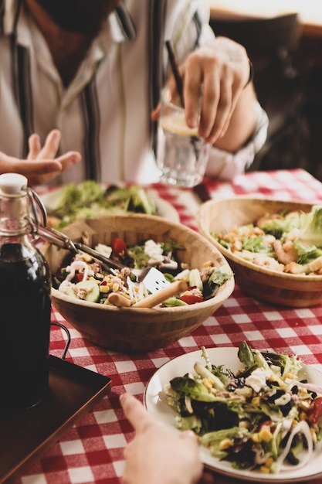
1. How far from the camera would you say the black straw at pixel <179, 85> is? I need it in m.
About 1.37 meters.
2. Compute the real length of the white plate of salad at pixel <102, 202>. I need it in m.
About 0.21 meters.
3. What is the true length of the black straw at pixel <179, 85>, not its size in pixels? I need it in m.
About 0.20 meters.
